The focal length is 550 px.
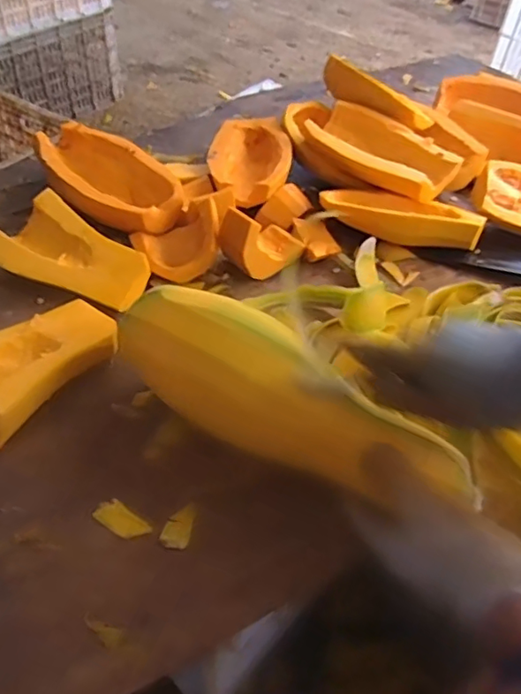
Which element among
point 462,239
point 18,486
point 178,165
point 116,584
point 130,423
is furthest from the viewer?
point 178,165

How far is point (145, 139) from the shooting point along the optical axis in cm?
91.0

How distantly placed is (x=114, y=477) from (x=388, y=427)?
0.239 metres

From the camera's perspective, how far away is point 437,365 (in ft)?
1.284

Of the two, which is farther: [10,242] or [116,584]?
[10,242]

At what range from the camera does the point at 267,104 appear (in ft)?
3.306

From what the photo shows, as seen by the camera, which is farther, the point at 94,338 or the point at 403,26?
the point at 403,26

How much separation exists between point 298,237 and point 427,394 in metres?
0.374

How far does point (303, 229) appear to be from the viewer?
2.377ft

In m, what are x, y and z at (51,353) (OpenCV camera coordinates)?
(-0.195, 0.006, 0.508)

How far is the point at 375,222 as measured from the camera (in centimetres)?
70.4

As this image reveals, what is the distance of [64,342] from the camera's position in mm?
525

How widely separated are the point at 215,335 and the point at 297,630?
1.577ft

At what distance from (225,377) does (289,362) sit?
0.172 feet

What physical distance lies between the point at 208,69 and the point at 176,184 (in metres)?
1.629

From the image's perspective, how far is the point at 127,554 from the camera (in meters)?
0.437

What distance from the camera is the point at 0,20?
1.429 m

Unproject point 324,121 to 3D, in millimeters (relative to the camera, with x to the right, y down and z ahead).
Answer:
(94, -335, 823)

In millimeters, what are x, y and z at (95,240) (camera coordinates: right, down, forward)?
(-191, -123, 631)

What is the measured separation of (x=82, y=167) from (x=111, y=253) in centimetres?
22.0

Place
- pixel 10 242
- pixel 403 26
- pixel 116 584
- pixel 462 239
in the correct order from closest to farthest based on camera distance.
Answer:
pixel 116 584
pixel 10 242
pixel 462 239
pixel 403 26

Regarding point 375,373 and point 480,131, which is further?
point 480,131

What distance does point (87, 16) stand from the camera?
5.349 ft
